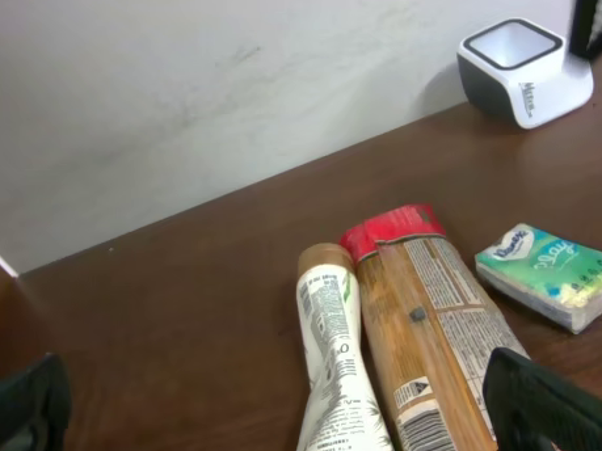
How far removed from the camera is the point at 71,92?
21.84 inches

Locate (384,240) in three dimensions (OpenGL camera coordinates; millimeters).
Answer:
(65, -12, -338)

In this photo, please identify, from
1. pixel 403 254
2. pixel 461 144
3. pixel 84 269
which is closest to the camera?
pixel 403 254

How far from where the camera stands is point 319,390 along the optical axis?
25.3cm

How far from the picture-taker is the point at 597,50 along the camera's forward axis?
24.4 centimetres

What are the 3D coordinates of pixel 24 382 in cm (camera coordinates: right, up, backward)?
(-5.2, -2.9, -7.7)

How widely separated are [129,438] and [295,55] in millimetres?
463

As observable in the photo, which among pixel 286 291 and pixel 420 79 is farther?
pixel 420 79

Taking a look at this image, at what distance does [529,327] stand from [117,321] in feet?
1.314

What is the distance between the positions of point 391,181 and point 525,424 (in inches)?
16.38

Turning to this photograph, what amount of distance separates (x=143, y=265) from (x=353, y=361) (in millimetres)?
387

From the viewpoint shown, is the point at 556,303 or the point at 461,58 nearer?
the point at 556,303

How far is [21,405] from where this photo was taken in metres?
0.074

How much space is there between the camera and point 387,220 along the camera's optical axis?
0.357 metres

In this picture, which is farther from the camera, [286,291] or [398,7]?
[398,7]

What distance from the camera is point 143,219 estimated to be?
0.661 metres

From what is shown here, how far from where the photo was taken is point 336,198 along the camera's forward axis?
0.506 m

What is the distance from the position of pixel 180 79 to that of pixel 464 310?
46.1 centimetres

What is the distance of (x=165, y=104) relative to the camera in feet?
1.872

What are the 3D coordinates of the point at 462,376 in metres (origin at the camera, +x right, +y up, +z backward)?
(0.083, -0.079, -0.224)

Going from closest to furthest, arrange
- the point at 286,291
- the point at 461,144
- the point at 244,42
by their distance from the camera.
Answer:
the point at 286,291, the point at 461,144, the point at 244,42

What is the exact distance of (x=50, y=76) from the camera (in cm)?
54.3

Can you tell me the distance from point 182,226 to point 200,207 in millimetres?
46
